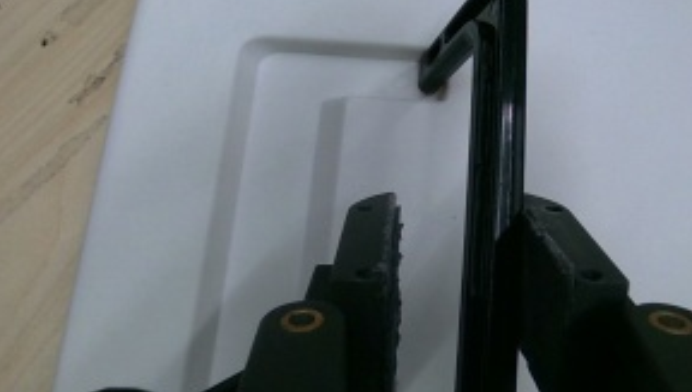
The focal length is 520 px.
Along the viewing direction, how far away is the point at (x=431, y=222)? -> 13.8 cm
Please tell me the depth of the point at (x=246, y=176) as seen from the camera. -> 14.8 cm
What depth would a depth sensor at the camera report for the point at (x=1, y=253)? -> 17.5 cm
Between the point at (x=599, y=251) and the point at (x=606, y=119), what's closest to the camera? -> the point at (x=599, y=251)
